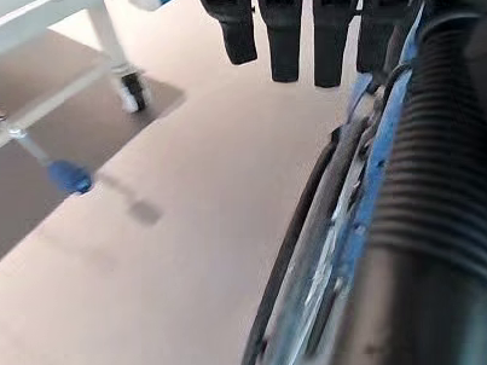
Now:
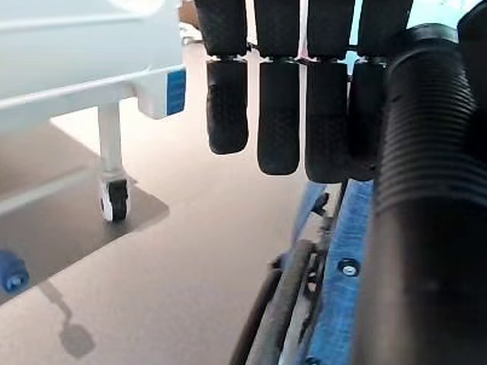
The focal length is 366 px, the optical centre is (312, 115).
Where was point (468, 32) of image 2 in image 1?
on the gripper
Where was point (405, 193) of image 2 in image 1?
on the gripper
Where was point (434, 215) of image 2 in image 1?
on the gripper
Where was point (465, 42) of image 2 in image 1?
on the gripper
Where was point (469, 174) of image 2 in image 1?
on the gripper
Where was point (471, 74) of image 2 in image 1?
on the gripper
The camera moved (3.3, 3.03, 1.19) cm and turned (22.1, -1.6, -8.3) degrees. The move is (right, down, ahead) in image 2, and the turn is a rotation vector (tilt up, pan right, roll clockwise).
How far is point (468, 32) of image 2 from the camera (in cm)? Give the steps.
Match in image 1: it moves with the camera, so can't triangulate
Estimated depth: about 6.4 cm
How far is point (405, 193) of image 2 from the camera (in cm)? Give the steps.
Match in image 1: it moves with the camera, so can't triangulate
Estimated depth: about 5.8 cm
